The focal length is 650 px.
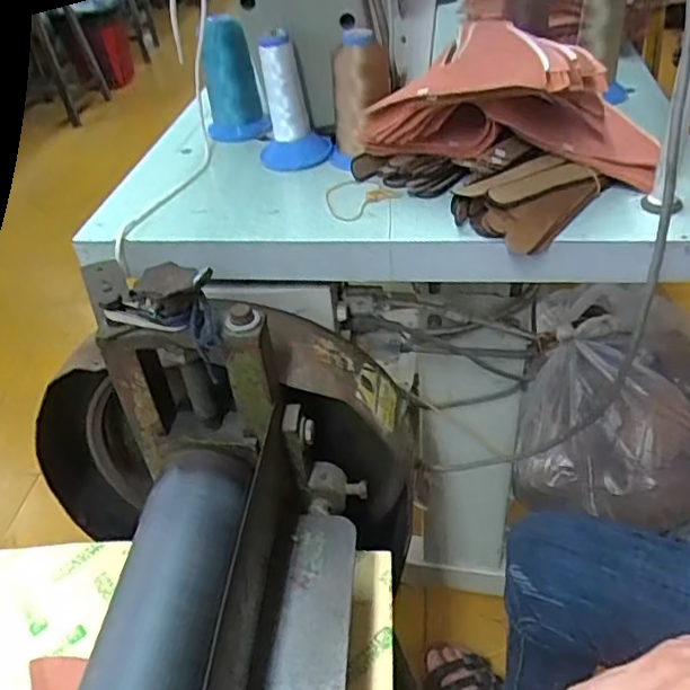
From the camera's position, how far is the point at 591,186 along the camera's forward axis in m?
0.52

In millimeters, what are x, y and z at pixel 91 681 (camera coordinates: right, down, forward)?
(-139, 185, 359)

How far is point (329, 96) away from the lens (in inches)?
23.75

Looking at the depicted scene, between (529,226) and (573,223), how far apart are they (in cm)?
3.3

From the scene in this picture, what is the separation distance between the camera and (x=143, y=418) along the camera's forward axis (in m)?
0.49

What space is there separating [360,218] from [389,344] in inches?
5.87

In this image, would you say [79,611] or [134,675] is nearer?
[134,675]

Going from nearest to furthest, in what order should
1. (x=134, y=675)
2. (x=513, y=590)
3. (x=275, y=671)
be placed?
(x=134, y=675) → (x=275, y=671) → (x=513, y=590)

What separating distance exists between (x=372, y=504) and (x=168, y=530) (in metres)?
0.25

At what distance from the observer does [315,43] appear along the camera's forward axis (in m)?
0.57

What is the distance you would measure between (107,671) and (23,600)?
268 mm

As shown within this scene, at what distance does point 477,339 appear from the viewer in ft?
2.21

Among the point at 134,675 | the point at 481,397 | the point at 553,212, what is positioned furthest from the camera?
the point at 481,397

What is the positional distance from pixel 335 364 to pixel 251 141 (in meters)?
0.30

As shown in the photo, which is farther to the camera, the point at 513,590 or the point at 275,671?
the point at 513,590

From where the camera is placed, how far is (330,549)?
0.49 meters

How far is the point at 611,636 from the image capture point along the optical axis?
52.7 centimetres

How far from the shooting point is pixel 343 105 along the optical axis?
58.9cm

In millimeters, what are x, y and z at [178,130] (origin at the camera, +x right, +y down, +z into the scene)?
(-169, -218, 662)

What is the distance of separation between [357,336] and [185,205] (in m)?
0.20

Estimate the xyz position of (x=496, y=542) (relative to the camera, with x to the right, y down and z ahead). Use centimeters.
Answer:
(22.0, 28.7, 94.6)

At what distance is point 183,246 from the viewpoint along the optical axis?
533mm

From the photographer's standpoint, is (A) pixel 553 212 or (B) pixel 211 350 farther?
(A) pixel 553 212
